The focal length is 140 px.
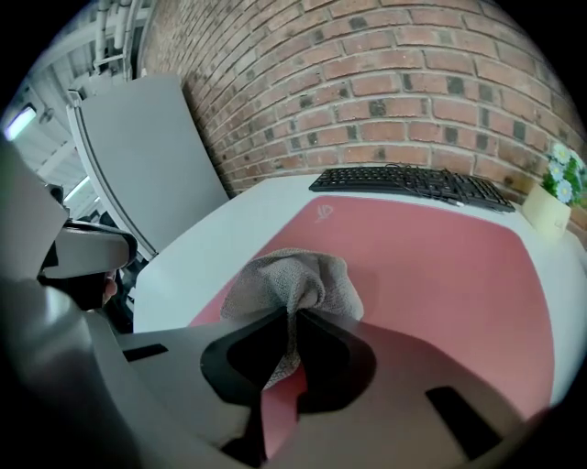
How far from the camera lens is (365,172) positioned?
0.28 metres

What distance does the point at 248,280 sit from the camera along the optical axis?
122mm

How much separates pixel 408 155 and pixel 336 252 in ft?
1.11

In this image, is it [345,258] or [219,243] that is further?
[219,243]

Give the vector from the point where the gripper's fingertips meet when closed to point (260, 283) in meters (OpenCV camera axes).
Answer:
(-0.024, -0.012, 0.014)

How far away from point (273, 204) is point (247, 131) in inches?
16.23

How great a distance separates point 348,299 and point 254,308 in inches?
3.26

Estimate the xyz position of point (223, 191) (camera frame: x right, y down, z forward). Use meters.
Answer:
(-0.408, -0.269, 0.722)

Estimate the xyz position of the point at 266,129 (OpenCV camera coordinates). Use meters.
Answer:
(-0.101, -0.397, 0.420)

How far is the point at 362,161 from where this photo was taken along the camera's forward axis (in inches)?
13.17

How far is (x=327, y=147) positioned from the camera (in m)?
0.36

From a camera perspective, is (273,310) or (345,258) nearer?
(273,310)

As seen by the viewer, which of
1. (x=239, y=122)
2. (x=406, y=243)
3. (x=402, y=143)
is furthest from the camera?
(x=239, y=122)

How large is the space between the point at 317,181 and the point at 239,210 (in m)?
0.22

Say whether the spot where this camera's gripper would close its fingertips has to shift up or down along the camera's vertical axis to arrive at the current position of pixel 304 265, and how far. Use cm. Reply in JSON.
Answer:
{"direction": "up", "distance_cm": 3.0}

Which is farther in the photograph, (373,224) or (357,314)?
(373,224)

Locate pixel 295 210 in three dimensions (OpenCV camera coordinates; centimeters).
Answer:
(0.3, -5.5, 26.6)

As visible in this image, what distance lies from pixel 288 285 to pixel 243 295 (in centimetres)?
4.5

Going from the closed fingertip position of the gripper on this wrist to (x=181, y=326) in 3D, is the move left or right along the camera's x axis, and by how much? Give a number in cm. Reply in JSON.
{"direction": "left", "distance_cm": 13.5}

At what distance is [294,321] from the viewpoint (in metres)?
0.10

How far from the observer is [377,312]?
0.10 metres

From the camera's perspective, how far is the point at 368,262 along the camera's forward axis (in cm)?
13.5

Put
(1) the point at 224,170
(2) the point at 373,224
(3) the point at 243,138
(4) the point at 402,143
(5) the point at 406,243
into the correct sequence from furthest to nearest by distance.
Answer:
(1) the point at 224,170 > (3) the point at 243,138 > (4) the point at 402,143 > (2) the point at 373,224 > (5) the point at 406,243

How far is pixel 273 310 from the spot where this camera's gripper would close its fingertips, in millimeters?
13

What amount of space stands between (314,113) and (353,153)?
162 mm

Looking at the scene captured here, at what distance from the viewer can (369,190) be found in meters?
0.24

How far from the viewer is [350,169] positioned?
31.4cm
